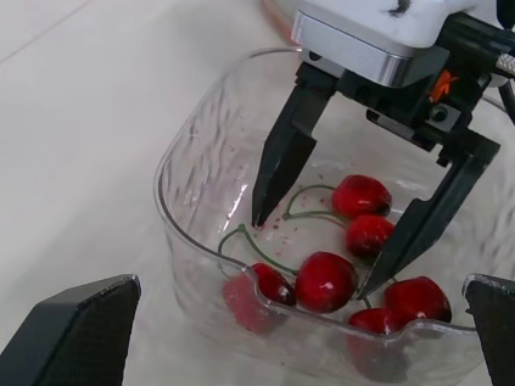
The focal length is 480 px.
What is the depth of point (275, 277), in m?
0.227
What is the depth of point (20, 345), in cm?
6.6
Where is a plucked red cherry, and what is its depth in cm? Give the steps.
Pixel: (325, 285)
Edges: (296, 282), (357, 282)
Apparent span = 357 - 296 = 61 px
Real span ≈ 2.9 cm
Distance from the camera = focal length · real span / apparent span = 480 · 2.9 / 61 = 22.8 cm
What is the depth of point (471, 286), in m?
0.099
